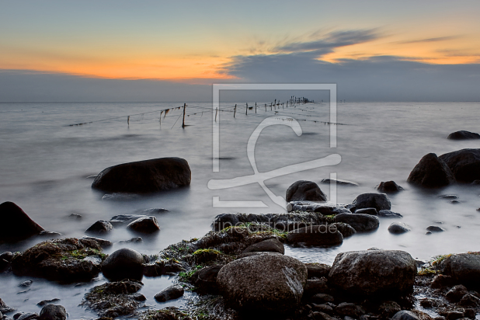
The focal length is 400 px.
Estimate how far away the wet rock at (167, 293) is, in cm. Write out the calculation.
Opposite edges: (154, 297), (183, 289)
True span ≈ 35.7 cm
Span in the image = sqrt((183 - 154)^2 + (297 - 289)^2) = 30 px
Distance from the camera = focal length * true span / span in the image = 400 * 35.7 / 30 = 476.0 cm
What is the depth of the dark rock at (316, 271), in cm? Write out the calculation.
Opposite edges: (307, 270), (330, 268)
True span ≈ 29.5 cm
Span in the image = sqrt((330 - 307)^2 + (270 - 268)^2) = 23 px
Distance from the camera = focal length * true span / span in the image = 400 * 29.5 / 23 = 513.0 cm
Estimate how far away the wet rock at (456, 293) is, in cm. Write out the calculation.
Opposite edges: (463, 285), (449, 301)
True span ≈ 23.9 cm
Span in the image = sqrt((463 - 449)^2 + (301 - 285)^2) = 21 px
Distance from the camera = focal length * true span / span in the image = 400 * 23.9 / 21 = 455.2 cm
